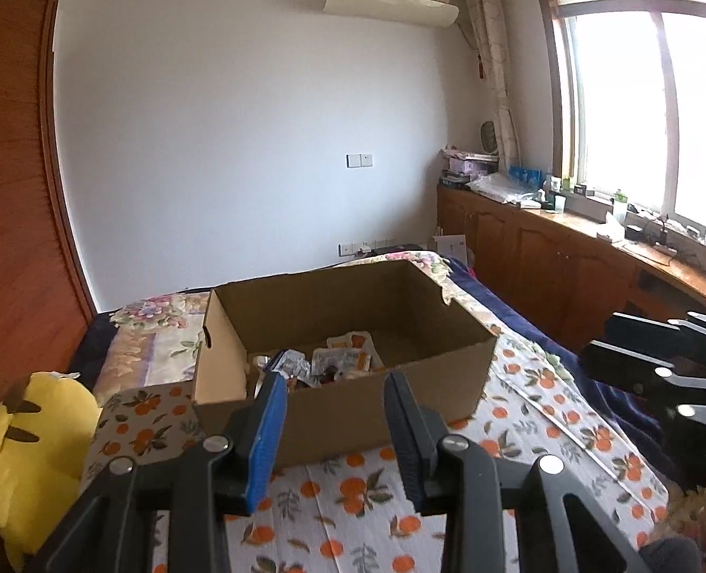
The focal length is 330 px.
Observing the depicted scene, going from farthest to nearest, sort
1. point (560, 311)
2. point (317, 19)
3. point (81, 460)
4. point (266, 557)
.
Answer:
1. point (317, 19)
2. point (560, 311)
3. point (81, 460)
4. point (266, 557)

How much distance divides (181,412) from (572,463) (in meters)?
0.51

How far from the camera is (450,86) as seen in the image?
195.0cm

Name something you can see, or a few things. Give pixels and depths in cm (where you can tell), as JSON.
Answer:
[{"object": "orange-print sheet", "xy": [338, 541], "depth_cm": 23.3}, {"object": "open cardboard box", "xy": [375, 404], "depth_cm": 29.5}, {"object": "wooden counter", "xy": [577, 259], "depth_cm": 123.1}, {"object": "yellow plush toy", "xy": [30, 455]}]

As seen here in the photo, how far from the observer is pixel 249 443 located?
2.98 inches

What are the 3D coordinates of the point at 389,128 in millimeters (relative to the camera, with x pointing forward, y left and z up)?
(1975, -250, 1050)

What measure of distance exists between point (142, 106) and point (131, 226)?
773mm

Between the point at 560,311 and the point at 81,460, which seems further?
the point at 560,311

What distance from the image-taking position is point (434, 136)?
2080 millimetres

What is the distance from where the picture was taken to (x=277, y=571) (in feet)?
0.66

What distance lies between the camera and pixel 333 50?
1.65 metres

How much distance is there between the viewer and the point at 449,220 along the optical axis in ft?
7.20

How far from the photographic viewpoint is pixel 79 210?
1516 millimetres

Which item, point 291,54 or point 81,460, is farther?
point 291,54

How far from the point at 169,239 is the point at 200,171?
0.48 metres

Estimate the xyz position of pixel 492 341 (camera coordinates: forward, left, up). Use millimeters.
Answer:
(315, -147, -57)

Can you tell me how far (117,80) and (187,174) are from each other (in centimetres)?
83.3

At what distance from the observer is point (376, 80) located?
1.81 m
